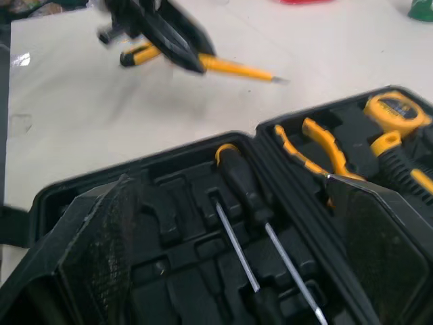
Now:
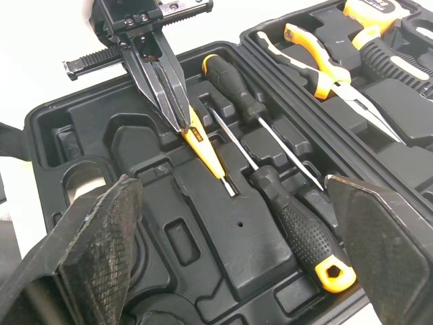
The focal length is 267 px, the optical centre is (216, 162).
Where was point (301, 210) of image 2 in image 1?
out of view
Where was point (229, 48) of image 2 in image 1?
[245, 140]
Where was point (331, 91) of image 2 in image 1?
hidden
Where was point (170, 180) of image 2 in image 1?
[164, 286]
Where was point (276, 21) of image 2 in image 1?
[295, 116]
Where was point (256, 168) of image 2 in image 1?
[255, 290]
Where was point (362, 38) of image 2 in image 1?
[382, 144]
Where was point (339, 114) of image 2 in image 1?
hidden
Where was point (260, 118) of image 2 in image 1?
[266, 225]
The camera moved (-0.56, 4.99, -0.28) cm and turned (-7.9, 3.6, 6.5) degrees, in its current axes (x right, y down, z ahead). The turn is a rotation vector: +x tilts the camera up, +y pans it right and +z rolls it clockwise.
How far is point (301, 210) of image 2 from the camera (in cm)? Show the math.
Same point in image 1: out of view, so can't triangulate
Estimated depth ≈ 16.3 cm
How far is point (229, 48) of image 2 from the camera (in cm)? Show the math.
Same point in image 1: (245, 140)
Lens distortion: small
Corrected for the turn = (245, 140) rotated by (7.9, -3.6, -6.5) degrees = (224, 100)
Shift in y = 100 - 48 = 52 px
Pixels from centre = 100 - 162 = -62 px
Depth = (focal length × move down - pixels from centre × move ahead) / shift = (267 × 4.99 - (-62) × (-0.28)) / 52 = (1332.33 - 17.36) / 52 = 1314.97 / 52 = 25.3 cm
